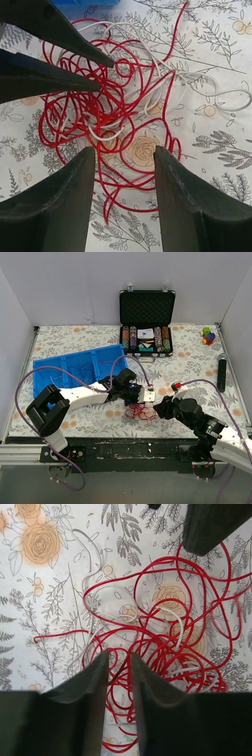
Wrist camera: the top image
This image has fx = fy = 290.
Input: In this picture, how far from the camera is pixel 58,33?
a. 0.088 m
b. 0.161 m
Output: b. 0.161 m
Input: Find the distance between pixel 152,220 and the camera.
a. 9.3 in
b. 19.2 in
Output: a. 9.3 in
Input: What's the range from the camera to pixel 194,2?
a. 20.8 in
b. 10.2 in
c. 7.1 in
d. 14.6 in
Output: b. 10.2 in
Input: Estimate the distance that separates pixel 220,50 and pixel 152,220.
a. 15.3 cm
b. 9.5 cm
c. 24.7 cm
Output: a. 15.3 cm
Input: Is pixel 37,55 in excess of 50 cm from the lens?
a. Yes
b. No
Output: b. No
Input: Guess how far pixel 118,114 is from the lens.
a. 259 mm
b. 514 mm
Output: a. 259 mm
